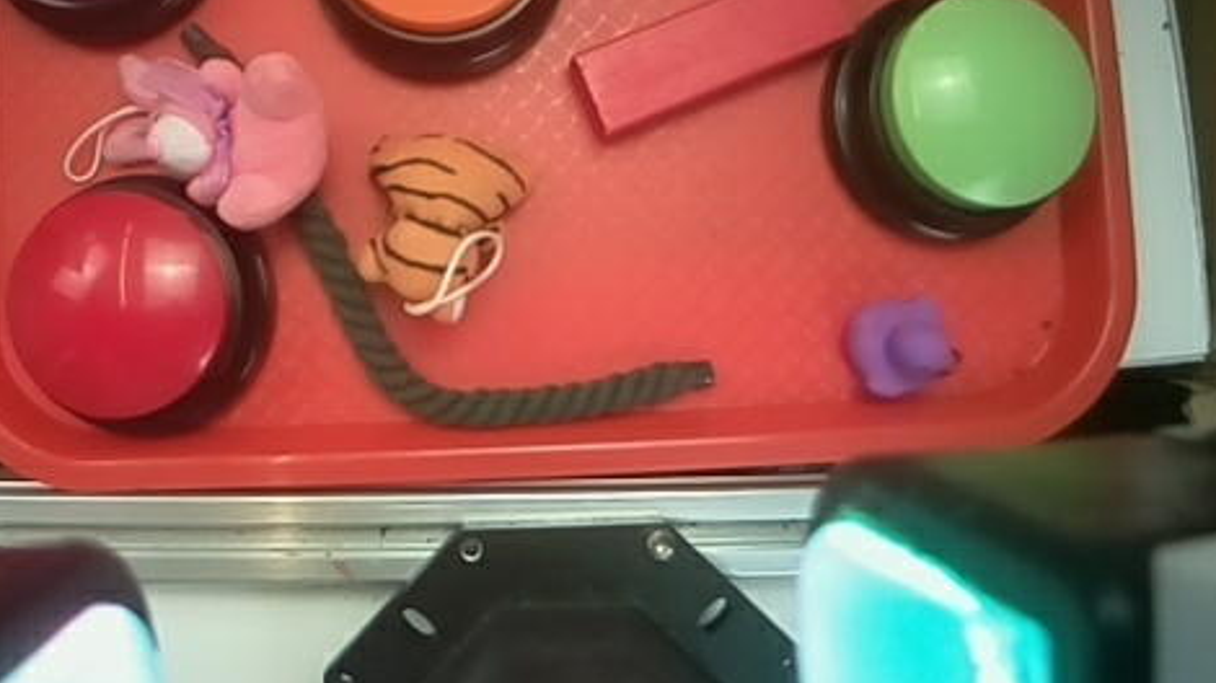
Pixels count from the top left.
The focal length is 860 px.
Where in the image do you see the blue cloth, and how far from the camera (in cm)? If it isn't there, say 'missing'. missing
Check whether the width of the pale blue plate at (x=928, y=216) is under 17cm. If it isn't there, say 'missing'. missing
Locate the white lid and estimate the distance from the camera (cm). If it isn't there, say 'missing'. missing
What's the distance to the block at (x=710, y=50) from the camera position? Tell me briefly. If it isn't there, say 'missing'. I'd estimate 28.5cm.
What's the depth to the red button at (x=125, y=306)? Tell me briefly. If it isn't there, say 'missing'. Looks like 25.3cm.
